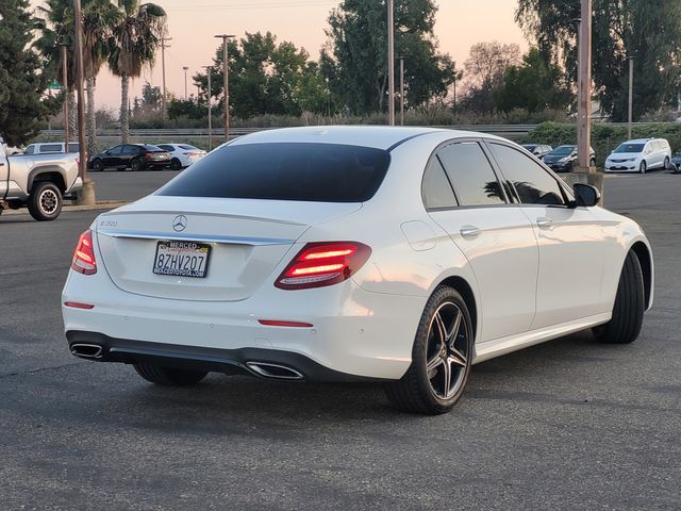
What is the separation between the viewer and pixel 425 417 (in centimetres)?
597

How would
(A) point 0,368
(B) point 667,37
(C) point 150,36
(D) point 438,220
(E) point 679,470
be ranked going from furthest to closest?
(B) point 667,37 → (C) point 150,36 → (A) point 0,368 → (D) point 438,220 → (E) point 679,470

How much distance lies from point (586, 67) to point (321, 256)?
17.4 m

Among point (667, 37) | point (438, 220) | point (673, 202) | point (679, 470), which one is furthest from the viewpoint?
point (667, 37)

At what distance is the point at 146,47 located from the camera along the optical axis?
57906 mm

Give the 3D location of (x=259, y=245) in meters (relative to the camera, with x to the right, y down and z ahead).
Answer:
(-0.40, -0.05, 5.46)

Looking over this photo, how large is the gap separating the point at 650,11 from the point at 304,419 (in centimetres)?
7071

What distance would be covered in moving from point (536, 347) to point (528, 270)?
5.07 feet

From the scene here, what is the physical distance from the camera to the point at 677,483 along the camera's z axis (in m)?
4.75

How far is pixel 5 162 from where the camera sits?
21812 mm

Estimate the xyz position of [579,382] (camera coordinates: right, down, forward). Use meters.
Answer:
(1.48, 0.79, 6.93)

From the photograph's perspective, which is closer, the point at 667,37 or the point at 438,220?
the point at 438,220

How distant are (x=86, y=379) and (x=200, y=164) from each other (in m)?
1.57

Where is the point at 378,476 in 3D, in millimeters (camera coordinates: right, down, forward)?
(163, 954, 4844)

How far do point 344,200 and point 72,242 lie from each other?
41.2ft

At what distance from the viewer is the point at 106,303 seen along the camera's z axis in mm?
5793

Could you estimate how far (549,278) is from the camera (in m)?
7.05

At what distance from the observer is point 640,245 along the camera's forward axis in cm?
832

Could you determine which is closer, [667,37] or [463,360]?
[463,360]

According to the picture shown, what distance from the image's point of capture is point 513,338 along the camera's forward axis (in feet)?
22.2

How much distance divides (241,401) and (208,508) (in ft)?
6.39

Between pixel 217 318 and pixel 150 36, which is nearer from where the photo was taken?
pixel 217 318

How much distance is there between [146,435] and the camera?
18.3ft
